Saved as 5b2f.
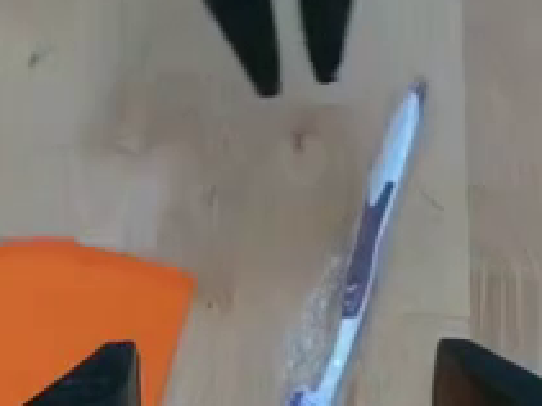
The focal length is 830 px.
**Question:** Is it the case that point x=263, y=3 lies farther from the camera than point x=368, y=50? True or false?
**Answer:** false

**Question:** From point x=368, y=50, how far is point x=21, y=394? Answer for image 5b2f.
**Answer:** roughly 21.7 centimetres

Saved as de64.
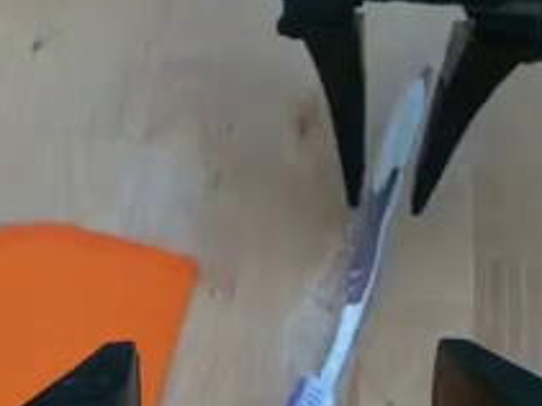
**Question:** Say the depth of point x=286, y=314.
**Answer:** roughly 32.6 centimetres

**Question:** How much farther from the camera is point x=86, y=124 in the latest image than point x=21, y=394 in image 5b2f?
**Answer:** 5.5 centimetres

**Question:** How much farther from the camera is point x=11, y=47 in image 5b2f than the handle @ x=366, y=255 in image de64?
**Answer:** 5.2 centimetres

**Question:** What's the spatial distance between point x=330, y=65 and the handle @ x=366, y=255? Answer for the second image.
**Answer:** roughly 8.4 centimetres

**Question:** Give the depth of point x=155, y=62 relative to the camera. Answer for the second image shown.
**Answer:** roughly 38.0 centimetres

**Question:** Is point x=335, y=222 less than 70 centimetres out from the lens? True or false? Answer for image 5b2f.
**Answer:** true

